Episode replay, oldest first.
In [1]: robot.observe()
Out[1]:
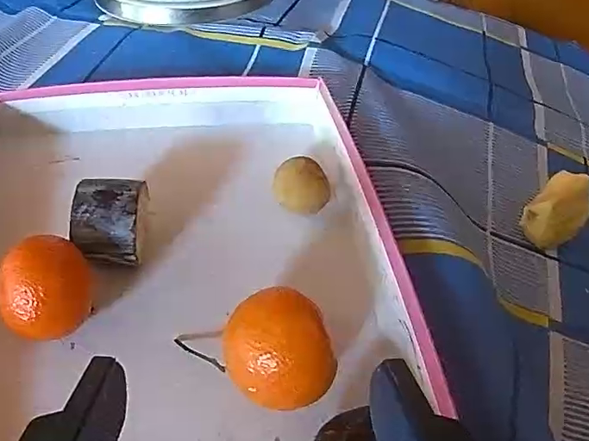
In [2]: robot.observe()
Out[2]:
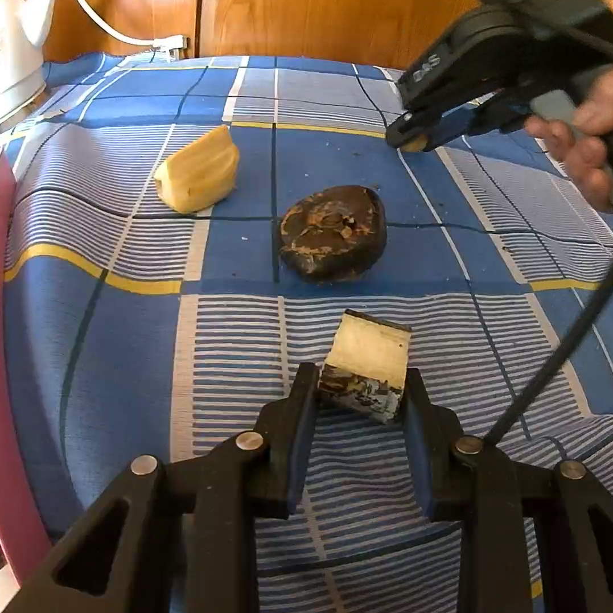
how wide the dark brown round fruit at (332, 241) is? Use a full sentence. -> The dark brown round fruit at (332, 241) is roughly 45 millimetres across.
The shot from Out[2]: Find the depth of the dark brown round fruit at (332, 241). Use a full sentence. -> From the lens, the dark brown round fruit at (332, 241) is about 136 millimetres away.
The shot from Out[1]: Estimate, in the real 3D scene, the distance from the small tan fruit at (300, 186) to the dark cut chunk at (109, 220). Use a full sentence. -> A straight line from the small tan fruit at (300, 186) to the dark cut chunk at (109, 220) would be 87 millimetres long.
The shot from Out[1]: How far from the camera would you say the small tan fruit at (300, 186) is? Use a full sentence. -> Looking through the camera, the small tan fruit at (300, 186) is about 237 millimetres away.
